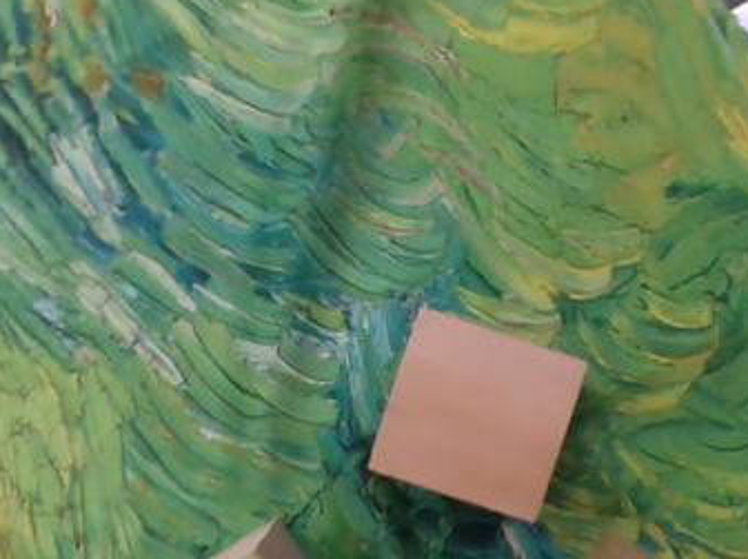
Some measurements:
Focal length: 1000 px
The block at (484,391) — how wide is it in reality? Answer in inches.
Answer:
2.3
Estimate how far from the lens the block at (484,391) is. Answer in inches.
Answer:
13.3
